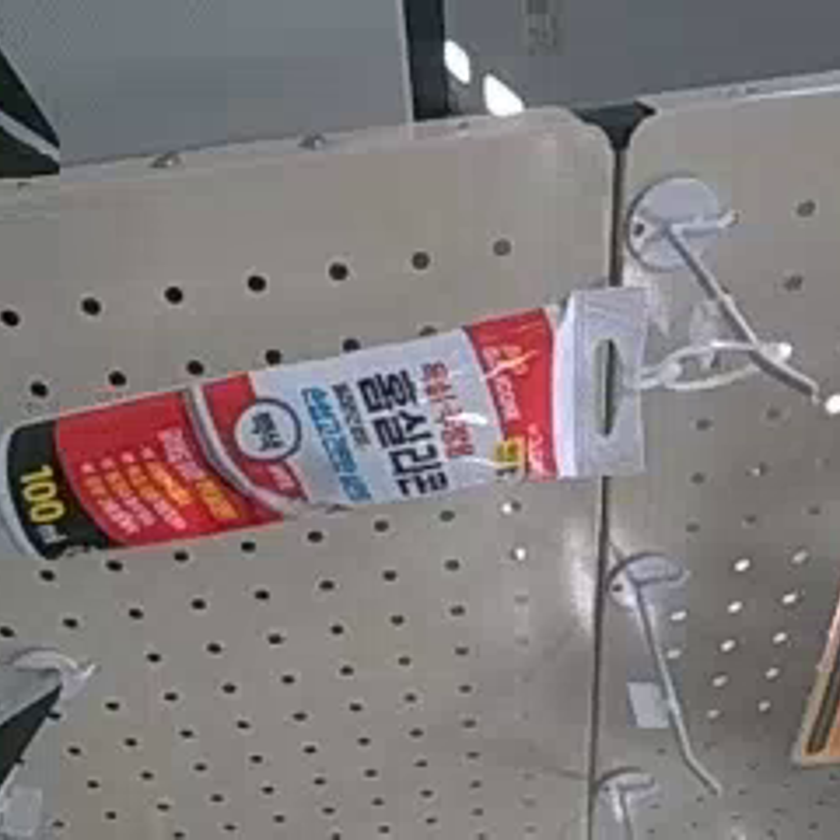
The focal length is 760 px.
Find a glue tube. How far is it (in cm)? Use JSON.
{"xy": [456, 411], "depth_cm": 18.2}
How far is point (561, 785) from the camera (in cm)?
44.9
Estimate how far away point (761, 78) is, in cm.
28.1
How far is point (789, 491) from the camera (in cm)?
34.1
